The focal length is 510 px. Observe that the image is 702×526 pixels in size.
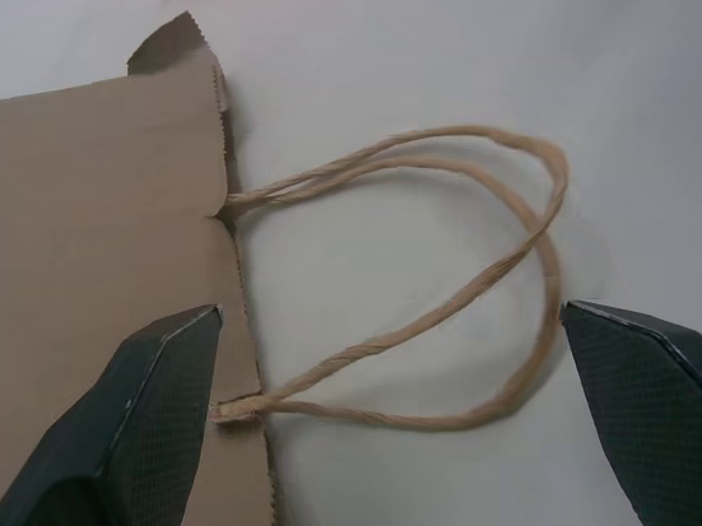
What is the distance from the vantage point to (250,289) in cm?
15.0

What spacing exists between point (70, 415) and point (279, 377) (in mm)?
71

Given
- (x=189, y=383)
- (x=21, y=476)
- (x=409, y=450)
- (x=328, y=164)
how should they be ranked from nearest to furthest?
(x=21, y=476) < (x=189, y=383) < (x=409, y=450) < (x=328, y=164)

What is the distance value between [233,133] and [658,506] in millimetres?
176

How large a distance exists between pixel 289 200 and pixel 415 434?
0.083 metres

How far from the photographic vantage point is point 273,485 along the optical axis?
0.372 ft

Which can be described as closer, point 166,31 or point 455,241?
point 455,241

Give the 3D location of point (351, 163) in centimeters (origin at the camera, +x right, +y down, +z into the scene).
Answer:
(0.0, -3.2, 16.2)

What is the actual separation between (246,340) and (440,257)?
57 mm

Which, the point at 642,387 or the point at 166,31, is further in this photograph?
the point at 166,31

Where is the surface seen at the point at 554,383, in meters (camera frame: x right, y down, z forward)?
(0.046, 0.027, 0.113)

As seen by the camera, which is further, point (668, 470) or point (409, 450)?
point (409, 450)

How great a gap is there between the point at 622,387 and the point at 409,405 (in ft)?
0.167

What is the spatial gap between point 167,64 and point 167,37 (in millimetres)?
13

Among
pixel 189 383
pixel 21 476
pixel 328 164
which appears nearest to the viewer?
pixel 21 476

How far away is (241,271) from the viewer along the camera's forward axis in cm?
15.4

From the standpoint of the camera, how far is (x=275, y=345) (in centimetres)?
13.6

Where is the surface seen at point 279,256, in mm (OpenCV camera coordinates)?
(-22, -2, 154)

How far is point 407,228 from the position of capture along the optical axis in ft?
0.478

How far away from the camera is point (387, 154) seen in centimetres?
16.1

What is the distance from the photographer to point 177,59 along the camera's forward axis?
212 millimetres

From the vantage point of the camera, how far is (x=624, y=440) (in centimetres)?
8.0

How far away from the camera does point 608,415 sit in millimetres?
85
